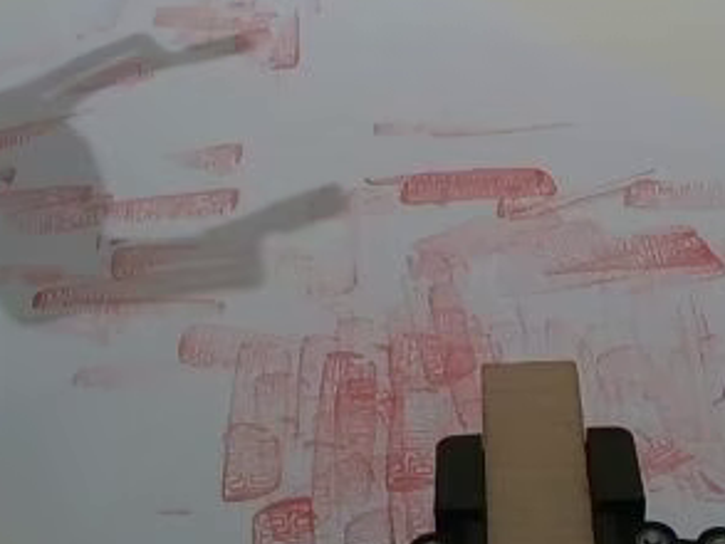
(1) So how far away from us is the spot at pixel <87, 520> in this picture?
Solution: 20.4 centimeters
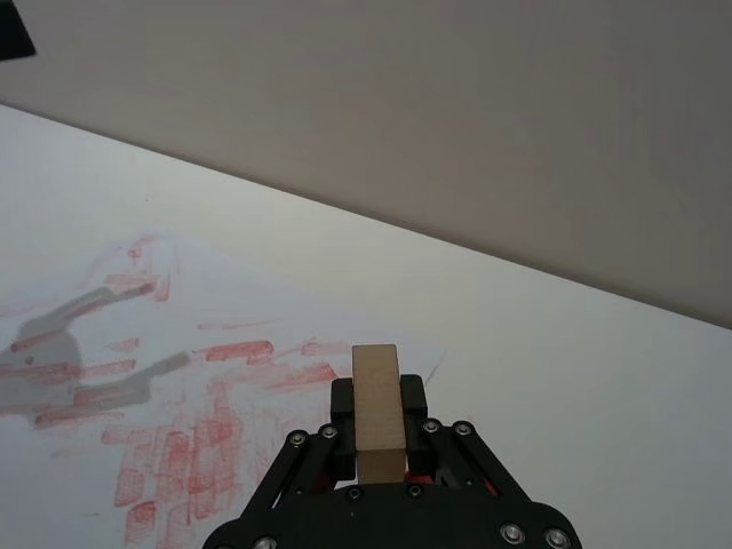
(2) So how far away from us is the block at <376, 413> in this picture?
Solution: 15.2 centimeters
